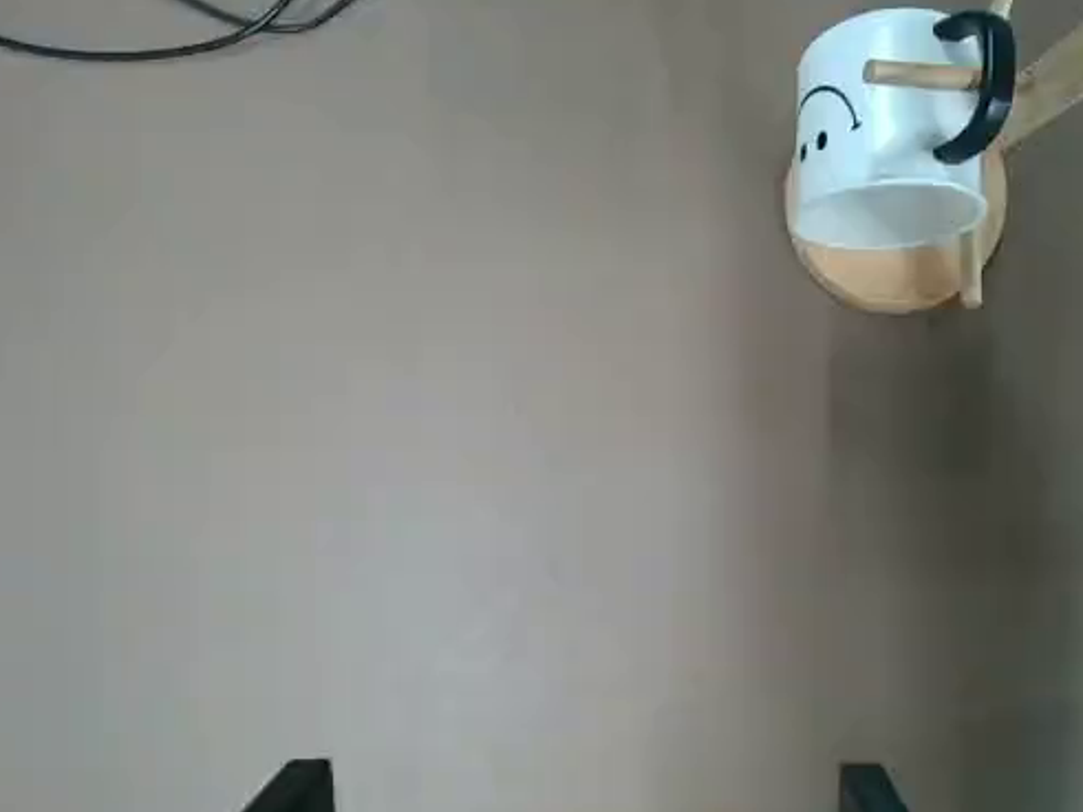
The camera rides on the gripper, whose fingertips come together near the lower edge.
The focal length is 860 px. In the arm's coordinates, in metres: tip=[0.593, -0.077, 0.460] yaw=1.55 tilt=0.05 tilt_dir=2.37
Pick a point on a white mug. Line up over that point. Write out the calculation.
White mug: at (885, 153)
Spot straight below the gripper: (614, 510)
Gap right in the image ≈ 0.125 m
Gap up in the image ≈ 0.183 m
Image right, in the arm's axes = (cos(yaw), sin(yaw)) = (cos(1.55), sin(1.55)) = (0.021, 1.000)
Image up, in the arm's axes = (-sin(yaw), cos(yaw)) = (-1.000, 0.021)
Move = gap right × image right + gap up × image up = 0.125 × (0.021, 1.000) + 0.183 × (-1.000, 0.021) = (-0.180, 0.129) m
Goal = tip + move = (0.593, -0.077) + (-0.180, 0.129) = (0.413, 0.052) m
Distance to move = √((-0.180)² + 0.129²) = 0.221 m
Lined up before moving (within 0.02 m)? 0.221 ≥ 0.02, so no
